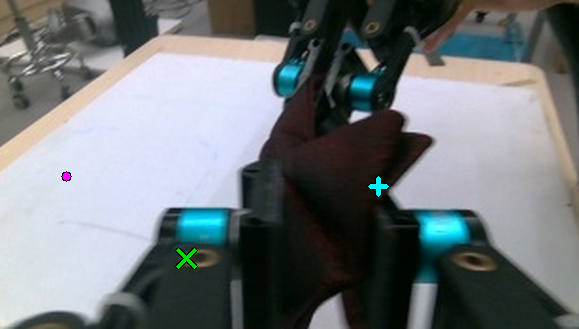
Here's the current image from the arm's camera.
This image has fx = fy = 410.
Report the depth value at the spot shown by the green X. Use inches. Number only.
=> 3
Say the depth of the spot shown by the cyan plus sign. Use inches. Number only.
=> 4
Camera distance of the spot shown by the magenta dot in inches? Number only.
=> 15
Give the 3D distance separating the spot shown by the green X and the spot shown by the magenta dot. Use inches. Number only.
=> 15
